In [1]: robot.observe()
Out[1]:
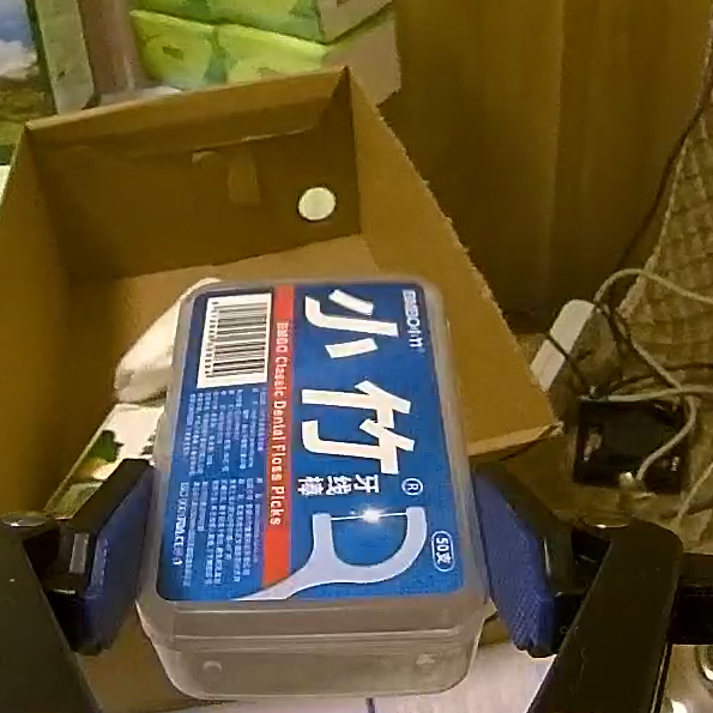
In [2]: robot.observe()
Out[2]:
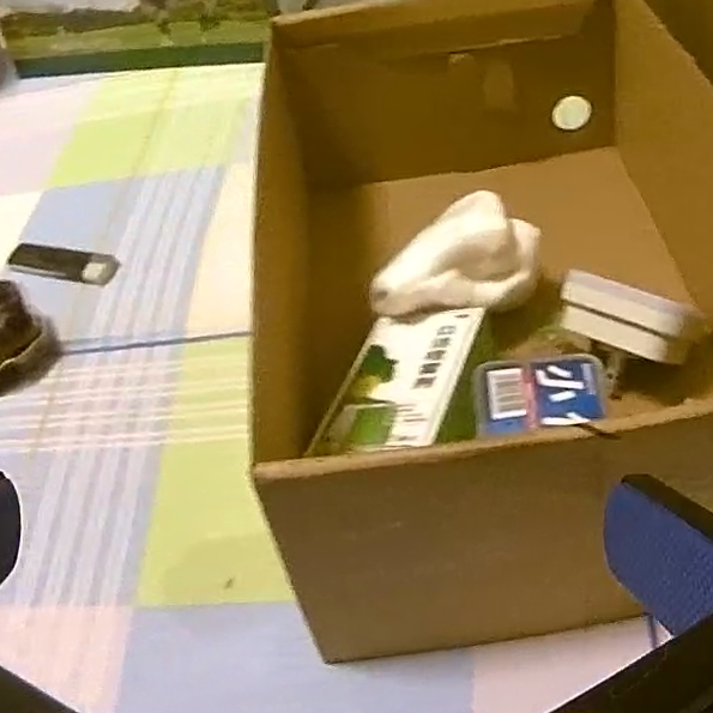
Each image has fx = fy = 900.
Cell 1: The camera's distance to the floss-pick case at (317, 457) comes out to 13.4 cm.
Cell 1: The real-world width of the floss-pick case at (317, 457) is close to 4.7 cm.
